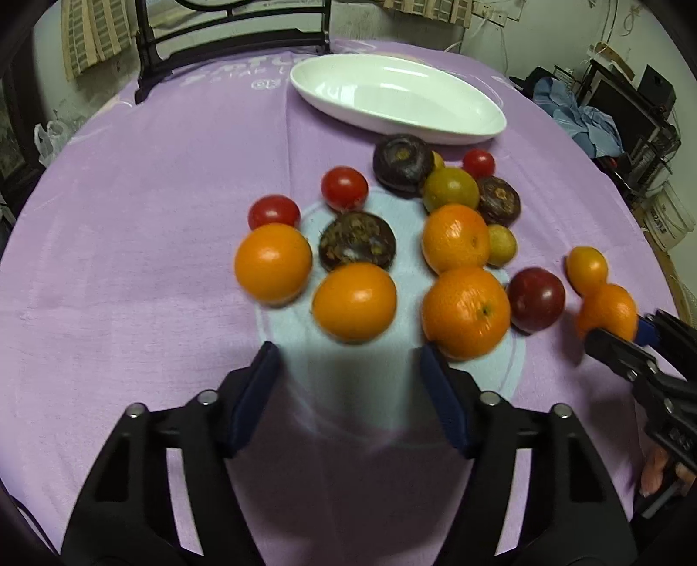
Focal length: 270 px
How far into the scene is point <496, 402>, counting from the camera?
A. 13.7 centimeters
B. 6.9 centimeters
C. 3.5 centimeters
B.
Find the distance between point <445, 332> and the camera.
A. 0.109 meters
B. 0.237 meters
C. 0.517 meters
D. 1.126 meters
A.
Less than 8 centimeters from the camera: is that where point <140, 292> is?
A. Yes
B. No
B.
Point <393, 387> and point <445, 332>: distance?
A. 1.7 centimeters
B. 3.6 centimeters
B.
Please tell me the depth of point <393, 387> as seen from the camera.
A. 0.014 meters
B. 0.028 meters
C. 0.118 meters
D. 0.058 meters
C.
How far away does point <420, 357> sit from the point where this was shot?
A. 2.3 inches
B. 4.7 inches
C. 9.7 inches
B.
